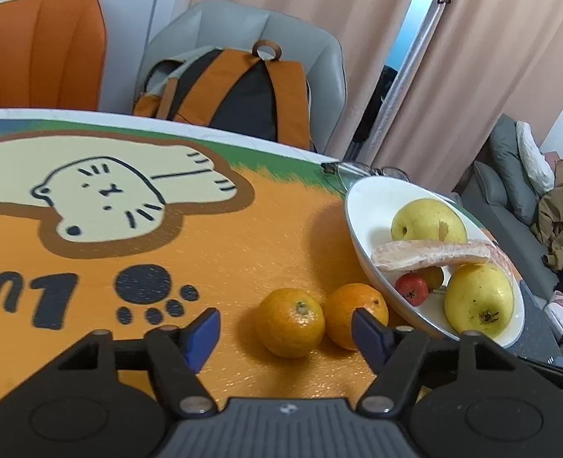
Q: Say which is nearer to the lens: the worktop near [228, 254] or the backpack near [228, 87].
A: The worktop, by the look of it.
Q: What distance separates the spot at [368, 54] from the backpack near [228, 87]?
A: 102.0 centimetres or so.
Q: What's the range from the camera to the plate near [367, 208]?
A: Depth: 27.5 centimetres.
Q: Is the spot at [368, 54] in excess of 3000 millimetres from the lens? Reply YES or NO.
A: NO
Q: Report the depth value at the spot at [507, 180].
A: It's roughly 155.5 centimetres from the lens.
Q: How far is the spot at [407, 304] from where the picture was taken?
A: It's about 17.7 centimetres away.
